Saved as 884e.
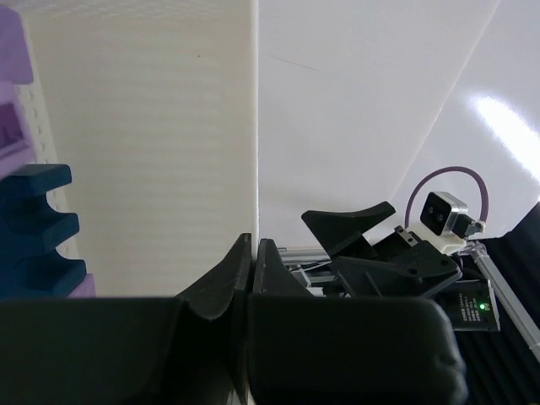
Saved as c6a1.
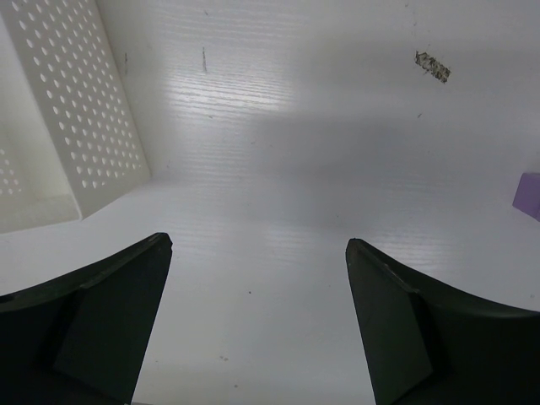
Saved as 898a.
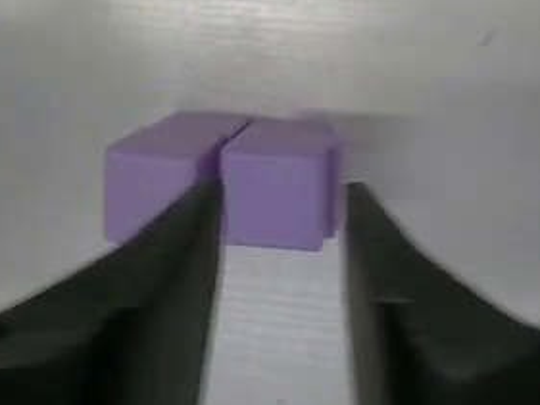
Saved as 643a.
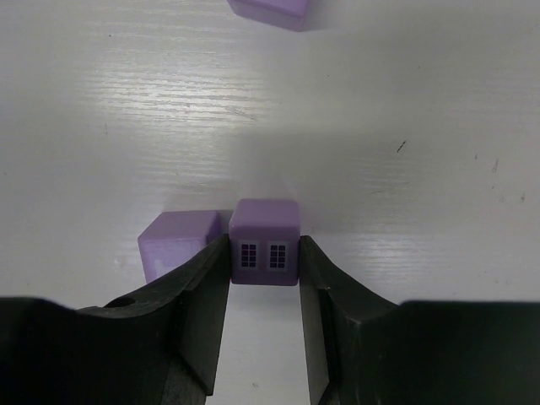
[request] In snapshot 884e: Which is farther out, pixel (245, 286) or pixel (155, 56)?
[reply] pixel (155, 56)
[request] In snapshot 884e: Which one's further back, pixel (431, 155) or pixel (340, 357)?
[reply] pixel (431, 155)
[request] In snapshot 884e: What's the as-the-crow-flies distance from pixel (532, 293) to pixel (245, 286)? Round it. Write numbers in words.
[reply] ninety-seven inches
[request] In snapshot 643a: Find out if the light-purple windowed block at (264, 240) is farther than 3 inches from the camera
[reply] yep
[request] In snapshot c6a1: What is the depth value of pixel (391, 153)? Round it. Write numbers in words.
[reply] eleven inches
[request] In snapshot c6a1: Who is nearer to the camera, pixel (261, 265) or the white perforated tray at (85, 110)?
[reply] the white perforated tray at (85, 110)
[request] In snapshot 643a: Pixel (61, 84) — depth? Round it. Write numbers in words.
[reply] six inches
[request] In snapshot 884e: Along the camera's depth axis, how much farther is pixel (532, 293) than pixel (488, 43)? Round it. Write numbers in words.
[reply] fifty-four inches
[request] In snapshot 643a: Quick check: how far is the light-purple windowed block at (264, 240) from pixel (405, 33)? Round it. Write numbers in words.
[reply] four inches
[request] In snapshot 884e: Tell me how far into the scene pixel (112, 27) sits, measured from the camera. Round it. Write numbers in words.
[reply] seven inches
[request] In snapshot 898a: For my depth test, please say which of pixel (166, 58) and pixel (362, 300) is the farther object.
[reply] pixel (166, 58)
